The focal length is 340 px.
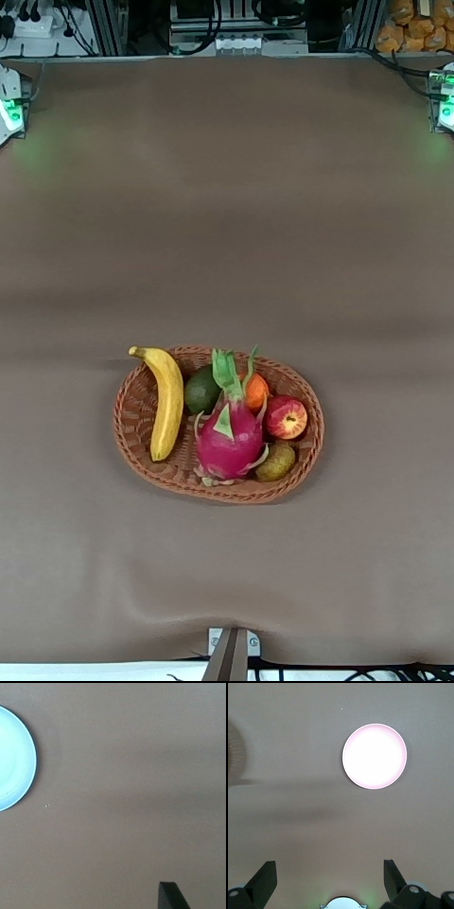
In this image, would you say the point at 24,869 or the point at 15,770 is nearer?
the point at 15,770

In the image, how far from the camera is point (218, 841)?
677 millimetres

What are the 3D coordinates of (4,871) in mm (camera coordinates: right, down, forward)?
(-210, 145, 647)

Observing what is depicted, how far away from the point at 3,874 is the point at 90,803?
21.8 centimetres

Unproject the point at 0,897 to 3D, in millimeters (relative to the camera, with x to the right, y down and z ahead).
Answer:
(-222, 199, 659)

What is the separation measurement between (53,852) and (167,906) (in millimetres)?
529

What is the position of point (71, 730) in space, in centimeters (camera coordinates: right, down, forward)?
(-7.6, -11.8, 59.8)

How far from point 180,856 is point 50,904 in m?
0.271

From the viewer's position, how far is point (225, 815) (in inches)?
26.21

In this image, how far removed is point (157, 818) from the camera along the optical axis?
65.3 centimetres

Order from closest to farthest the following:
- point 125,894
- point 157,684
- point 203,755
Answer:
point 157,684 < point 203,755 < point 125,894

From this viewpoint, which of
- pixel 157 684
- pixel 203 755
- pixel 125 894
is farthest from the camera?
pixel 125 894

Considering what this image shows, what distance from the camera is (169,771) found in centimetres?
63.4

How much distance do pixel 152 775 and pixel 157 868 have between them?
0.183 metres

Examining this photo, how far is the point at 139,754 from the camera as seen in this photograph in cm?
62.1

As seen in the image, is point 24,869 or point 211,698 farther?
point 24,869

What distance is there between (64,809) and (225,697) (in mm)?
356

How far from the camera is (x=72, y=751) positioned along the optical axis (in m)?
0.606

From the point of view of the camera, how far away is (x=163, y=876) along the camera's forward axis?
0.682m

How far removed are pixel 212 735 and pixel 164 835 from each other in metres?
0.205

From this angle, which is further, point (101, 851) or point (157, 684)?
point (101, 851)

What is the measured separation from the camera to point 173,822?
2.160 ft

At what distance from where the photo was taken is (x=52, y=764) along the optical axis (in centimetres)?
60.8
